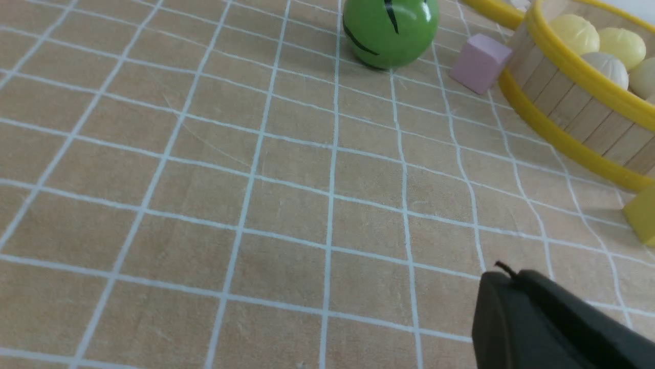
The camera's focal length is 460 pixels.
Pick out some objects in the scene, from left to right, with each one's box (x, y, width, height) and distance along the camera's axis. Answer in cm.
1. green ball: [343, 0, 96, 69]; 34.0 cm
2. purple block: [450, 34, 62, 60]; 39.0 cm
3. yellow-rimmed basket: [466, 0, 189, 191]; 35.8 cm
4. yellow egg: [549, 14, 51, 41]; 41.3 cm
5. yellow egg: [581, 52, 48, 38]; 37.2 cm
6. yellow egg: [598, 27, 48, 44]; 44.1 cm

